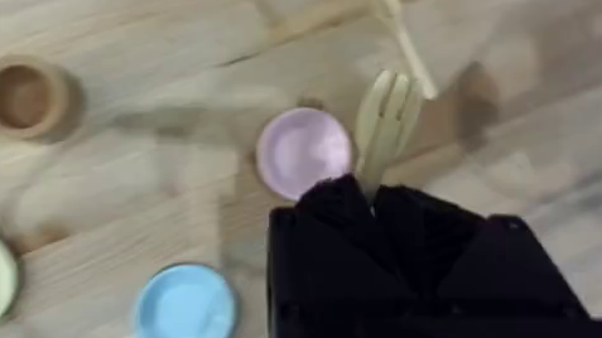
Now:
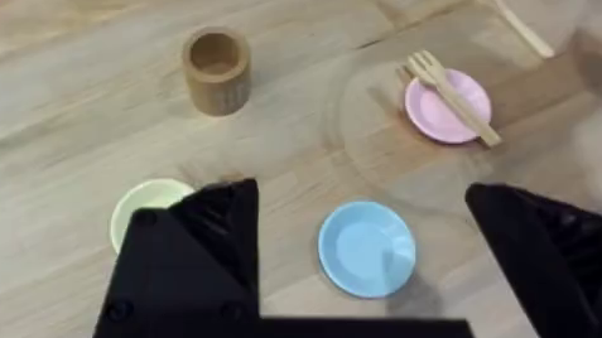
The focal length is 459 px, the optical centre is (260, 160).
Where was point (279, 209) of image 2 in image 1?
[103, 263]
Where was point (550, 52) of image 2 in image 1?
[433, 93]
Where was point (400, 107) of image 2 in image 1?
[254, 151]
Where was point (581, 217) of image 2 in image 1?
on the gripper
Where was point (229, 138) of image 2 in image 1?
[51, 174]
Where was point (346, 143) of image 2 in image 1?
[188, 188]
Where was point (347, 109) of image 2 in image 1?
[196, 146]
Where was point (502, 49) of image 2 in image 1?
hidden
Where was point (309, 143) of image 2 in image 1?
[147, 186]
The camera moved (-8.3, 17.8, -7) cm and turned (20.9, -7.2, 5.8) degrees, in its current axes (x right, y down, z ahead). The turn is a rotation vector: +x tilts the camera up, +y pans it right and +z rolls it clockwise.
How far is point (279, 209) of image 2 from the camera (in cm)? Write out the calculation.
Match in image 1: (103, 263)
Lens distortion: small
Without the rotation = (103, 263) rotated by (-20.9, 7.2, -5.8) degrees = (166, 472)
Parallax in y = 472 - 209 = 263 px
Pixels from centre = 472 - 160 = 312 px
Depth = (focal length * move down - pixels from centre * move ahead) / parallax = (459 * 17.8 - 312 * (-7)) / 263 = (8170.2 - (-2184)) / 263 = 10354.2 / 263 = 39.4 cm
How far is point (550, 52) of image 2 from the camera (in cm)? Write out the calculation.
Match in image 1: (433, 93)
Lens distortion: small
Without the rotation = (433, 93) rotated by (-20.9, 7.2, -5.8) degrees = (505, 242)
Parallax in y = 242 - 52 = 190 px
Pixels from centre = 242 - 160 = 82 px
Depth = (focal length * move down - pixels from centre * move ahead) / parallax = (459 * 17.8 - 82 * (-7)) / 190 = (8170.2 - (-574)) / 190 = 8744.2 / 190 = 46.0 cm
